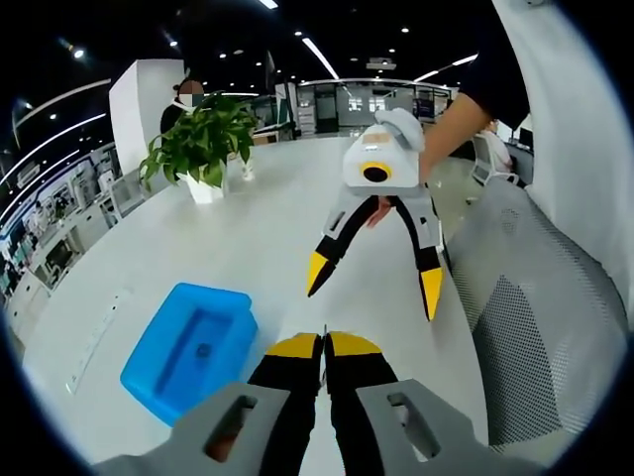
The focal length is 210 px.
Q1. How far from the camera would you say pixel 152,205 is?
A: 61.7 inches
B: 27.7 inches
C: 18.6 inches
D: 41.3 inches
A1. B

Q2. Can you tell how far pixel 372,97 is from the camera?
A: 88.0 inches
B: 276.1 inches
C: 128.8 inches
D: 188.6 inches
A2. D

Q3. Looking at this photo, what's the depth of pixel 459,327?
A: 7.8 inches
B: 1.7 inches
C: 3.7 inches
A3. A

